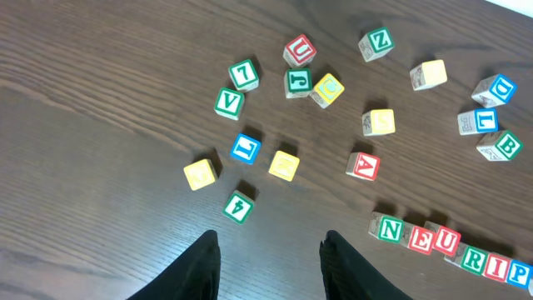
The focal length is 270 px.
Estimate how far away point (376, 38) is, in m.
0.350
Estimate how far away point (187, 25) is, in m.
0.370
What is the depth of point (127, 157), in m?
0.355
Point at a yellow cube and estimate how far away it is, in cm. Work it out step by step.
Location: (286, 162)
Edge pixels: (272, 161), (295, 170)
Span in pixels = sqrt((295 - 272)**2 + (170 - 161)**2) = 25 px
Actual span ~ 3.1 cm
Depth = focal length * actual span / span in pixels = 270 * 3.1 / 25 = 33.5 cm
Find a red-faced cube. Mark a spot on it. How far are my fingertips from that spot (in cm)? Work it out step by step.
Where the fingertips would meet: at (265, 246), depth ~ 9.5 cm
Red-faced cube: at (301, 51), depth ~ 34.4 cm
Forward = object depth - fingertip depth = 34.4 - 9.5 = 24.9 cm
Right of the fingertips ~ 4.2 cm
Down from the fingertips ~ -16.0 cm
Straight-line distance = sqrt(forward**2 + right**2 + down**2) = sqrt(24.9**2 + 4.2**2 + (-16.0)**2) = 29.9 cm
